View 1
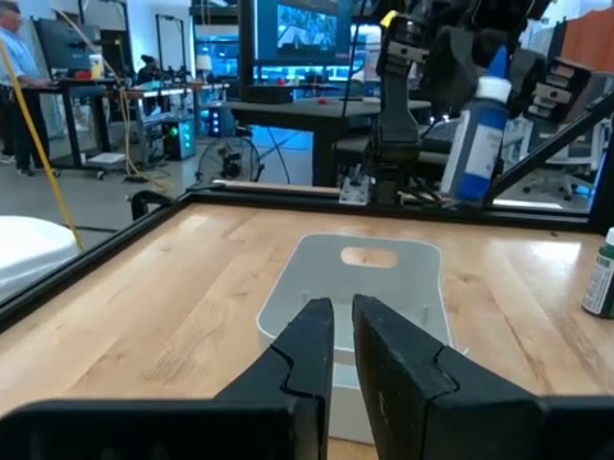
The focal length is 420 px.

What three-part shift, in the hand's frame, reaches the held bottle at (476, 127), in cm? 12.0 cm to the right, 2.6 cm up, 22.3 cm forward
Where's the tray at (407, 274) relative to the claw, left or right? Right
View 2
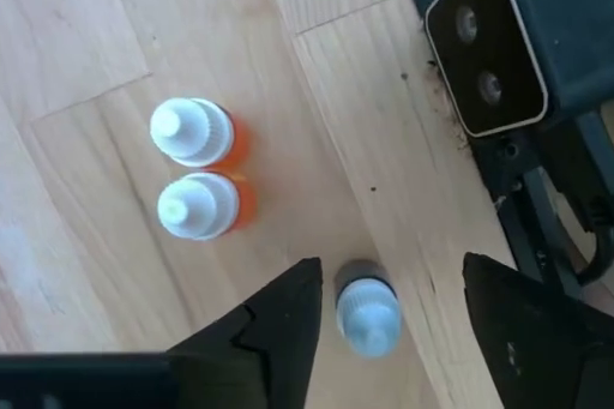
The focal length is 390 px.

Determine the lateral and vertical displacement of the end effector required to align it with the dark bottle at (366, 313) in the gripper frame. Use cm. 0.7 cm to the left, 0.4 cm down
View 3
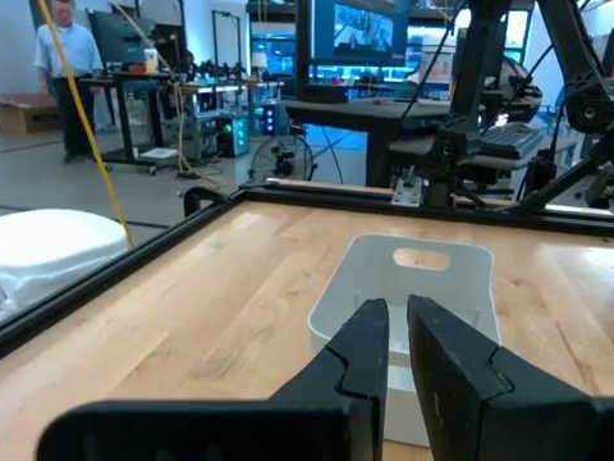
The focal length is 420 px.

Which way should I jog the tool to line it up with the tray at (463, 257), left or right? Right
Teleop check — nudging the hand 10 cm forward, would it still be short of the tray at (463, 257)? Yes
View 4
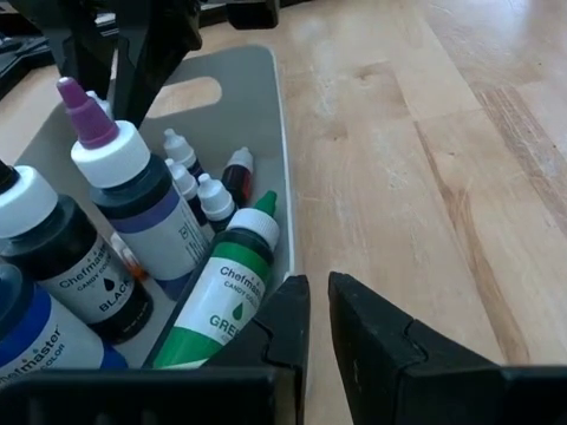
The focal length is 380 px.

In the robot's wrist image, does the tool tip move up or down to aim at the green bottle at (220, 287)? Down
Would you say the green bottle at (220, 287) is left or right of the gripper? Left
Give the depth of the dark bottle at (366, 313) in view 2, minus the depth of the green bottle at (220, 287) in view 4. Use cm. -6.7 cm
